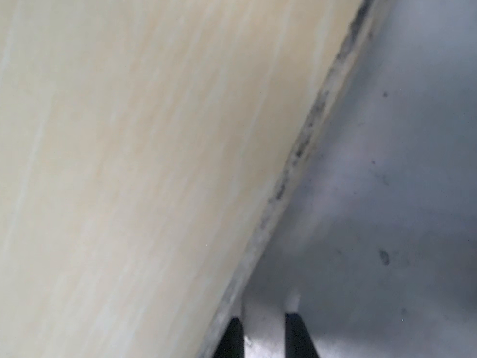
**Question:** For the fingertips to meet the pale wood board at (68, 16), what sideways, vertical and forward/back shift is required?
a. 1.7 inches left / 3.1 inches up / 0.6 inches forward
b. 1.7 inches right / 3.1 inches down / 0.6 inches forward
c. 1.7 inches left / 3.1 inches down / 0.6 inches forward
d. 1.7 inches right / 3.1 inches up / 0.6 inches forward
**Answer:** a.

